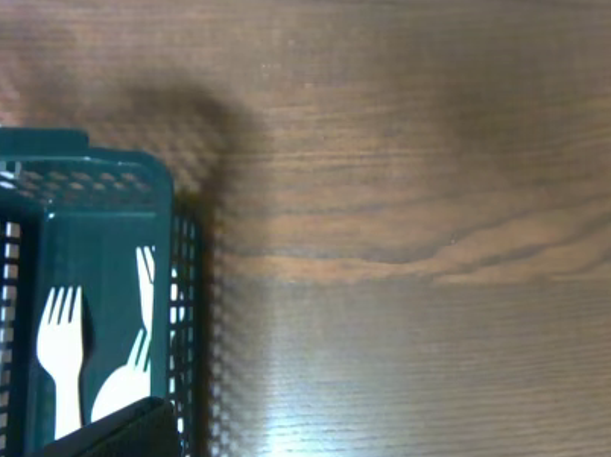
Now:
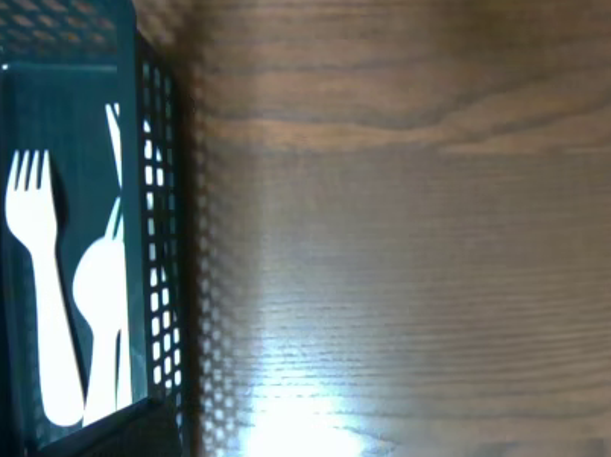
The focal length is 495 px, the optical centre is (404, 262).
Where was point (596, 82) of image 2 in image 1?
[572, 218]
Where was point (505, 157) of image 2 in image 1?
[494, 285]
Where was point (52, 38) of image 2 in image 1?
[97, 195]
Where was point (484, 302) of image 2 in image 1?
[480, 422]
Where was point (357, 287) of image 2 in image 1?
[360, 410]
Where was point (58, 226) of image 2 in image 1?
[84, 357]
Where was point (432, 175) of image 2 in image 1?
[428, 303]
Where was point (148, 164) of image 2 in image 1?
[173, 305]
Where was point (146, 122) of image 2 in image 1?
[174, 268]
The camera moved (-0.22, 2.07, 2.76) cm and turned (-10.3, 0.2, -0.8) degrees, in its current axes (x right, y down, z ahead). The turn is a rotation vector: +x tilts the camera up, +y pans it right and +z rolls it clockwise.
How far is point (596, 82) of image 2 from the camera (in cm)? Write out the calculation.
In image 1: (572, 218)
Lens distortion: small
With the camera's turn undone = (572, 218) rotated by (10.3, -0.2, 0.8) degrees = (577, 128)
Shift in y = 128 - 82 = 46 px
Pixels from centre = 128 - 262 = -134 px
Depth = (focal length * move down - pixels from centre * move ahead) / shift = (495 * 2.07 - (-134) * 2.76) / 46 = (1024.65 - (-369.84)) / 46 = 1394.49 / 46 = 30.3 cm
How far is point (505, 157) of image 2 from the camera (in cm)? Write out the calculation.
In image 1: (494, 285)
Lens distortion: small
With the camera's turn undone = (494, 285) rotated by (10.3, -0.2, 0.8) degrees = (493, 197)
Shift in y = 197 - 157 = 40 px
Pixels from centre = 197 - 262 = -65 px
Depth = (focal length * move down - pixels from centre * move ahead) / shift = (495 * 2.07 - (-65) * 2.76) / 40 = (1024.65 - (-179.4)) / 40 = 1204.05 / 40 = 30.1 cm
